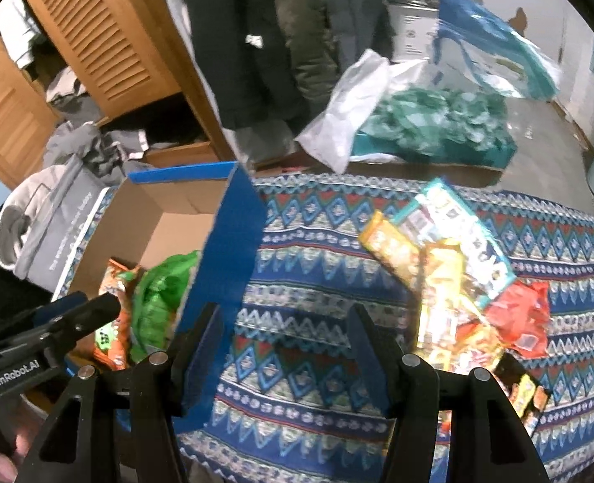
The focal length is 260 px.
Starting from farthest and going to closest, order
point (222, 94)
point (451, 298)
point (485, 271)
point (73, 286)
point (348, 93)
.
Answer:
point (222, 94) > point (348, 93) > point (73, 286) > point (485, 271) > point (451, 298)

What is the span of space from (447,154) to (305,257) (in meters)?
0.340

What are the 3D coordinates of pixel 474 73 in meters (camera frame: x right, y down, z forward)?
(0.286, -0.266, 0.272)

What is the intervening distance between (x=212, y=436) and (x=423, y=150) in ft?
1.618

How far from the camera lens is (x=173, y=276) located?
0.227 meters

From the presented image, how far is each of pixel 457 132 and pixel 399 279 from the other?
0.281 meters

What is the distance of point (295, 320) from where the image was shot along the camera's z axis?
277 mm

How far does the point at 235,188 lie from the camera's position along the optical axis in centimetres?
27.7

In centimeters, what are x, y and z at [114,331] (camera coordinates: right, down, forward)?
(-25.1, 12.5, 27.8)

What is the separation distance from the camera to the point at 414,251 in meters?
0.260

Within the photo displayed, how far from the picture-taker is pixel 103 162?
74.4 cm

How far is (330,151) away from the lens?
468 mm

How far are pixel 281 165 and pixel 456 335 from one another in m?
0.739

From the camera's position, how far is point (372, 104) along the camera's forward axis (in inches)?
16.18

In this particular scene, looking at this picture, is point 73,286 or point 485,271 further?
point 73,286

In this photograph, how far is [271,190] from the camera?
384mm

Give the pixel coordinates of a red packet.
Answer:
(521, 316)

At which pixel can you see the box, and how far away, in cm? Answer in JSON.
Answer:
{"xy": [227, 233], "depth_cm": 27.1}

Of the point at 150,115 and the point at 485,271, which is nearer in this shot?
the point at 485,271
